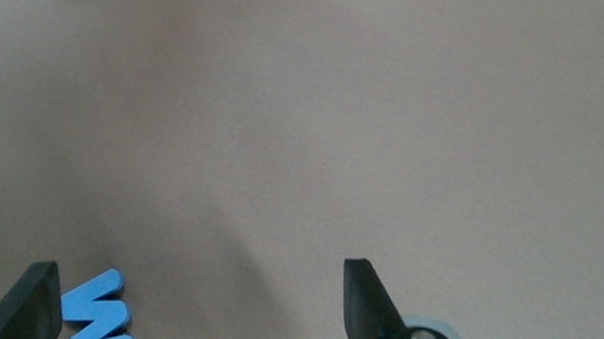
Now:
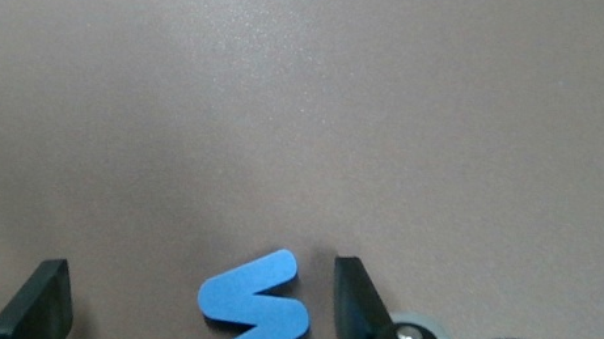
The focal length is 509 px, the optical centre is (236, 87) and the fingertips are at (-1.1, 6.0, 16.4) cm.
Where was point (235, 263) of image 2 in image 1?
[81, 281]
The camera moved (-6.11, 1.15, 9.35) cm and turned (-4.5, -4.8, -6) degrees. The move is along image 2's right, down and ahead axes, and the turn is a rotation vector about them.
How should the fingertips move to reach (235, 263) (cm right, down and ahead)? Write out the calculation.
Same point in image 1: (81, 281)
Lens distortion: small
With the camera's turn undone = (81, 281) rotated by (4.5, 4.8, 6) degrees = (113, 219)
Shift in x = 113 − 235 = -122 px
Pixels from centre = 113 − 236 = -123 px
Depth = (focal length × move right − pixels from centre × move ahead) / shift = (509 × (-6.11) − (-123) × 9.35) / (-122) = (-3109.99 − (-1150.05)) / (-122) = -1959.94 / (-122) = 16.1 cm
Right of the camera = (x − centre x) × depth / focal length = (235 − 236) × 16.1 / 509 = 0.0 cm
Down from the camera = (y − centre y) × depth / focal length = (263 − 87) × 16.1 / 509 = 5.6 cm
From the fingertips = (right, down, depth) − fingertips = (0.0, 5.6, 16.1) − (-1.1, 6.0, 16.4) = (1.1, -0.4, -0.3) cm
Would the fingertips close on that exact spot? yes
